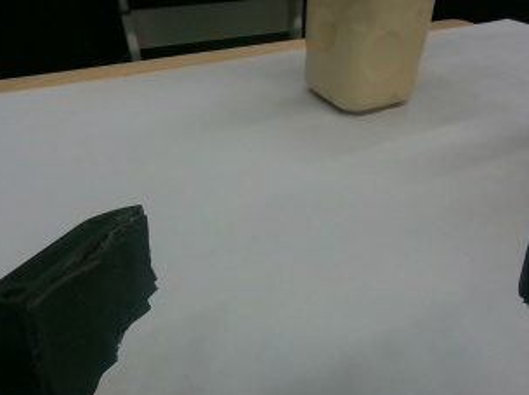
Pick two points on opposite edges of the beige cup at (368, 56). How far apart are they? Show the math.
Actual size ≈ 9.5 cm
Endpoints: (307, 56), (420, 56)
Apparent size = 420 − 307 = 113 px
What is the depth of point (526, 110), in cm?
34.9
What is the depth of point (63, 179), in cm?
24.1
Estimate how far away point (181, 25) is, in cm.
158.8
